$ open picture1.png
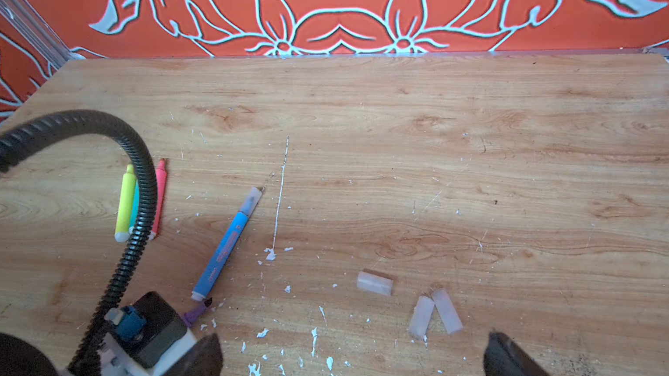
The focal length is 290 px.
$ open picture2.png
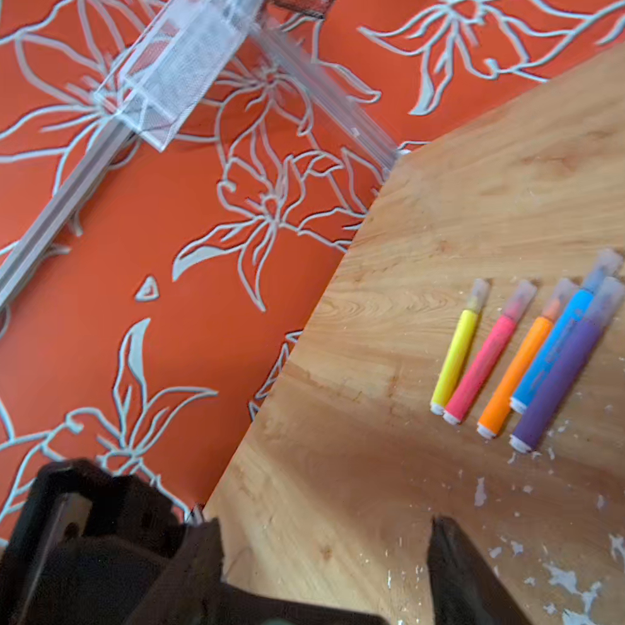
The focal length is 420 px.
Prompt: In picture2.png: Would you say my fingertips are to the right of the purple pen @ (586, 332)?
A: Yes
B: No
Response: B

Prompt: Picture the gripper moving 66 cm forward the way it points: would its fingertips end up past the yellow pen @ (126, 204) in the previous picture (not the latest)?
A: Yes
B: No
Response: A

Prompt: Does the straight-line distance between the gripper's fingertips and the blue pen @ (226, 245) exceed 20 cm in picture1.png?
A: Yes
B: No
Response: A

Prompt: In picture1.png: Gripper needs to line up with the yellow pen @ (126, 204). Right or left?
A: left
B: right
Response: A

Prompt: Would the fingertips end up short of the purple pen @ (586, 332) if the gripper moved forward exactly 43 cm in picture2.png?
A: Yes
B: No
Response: B

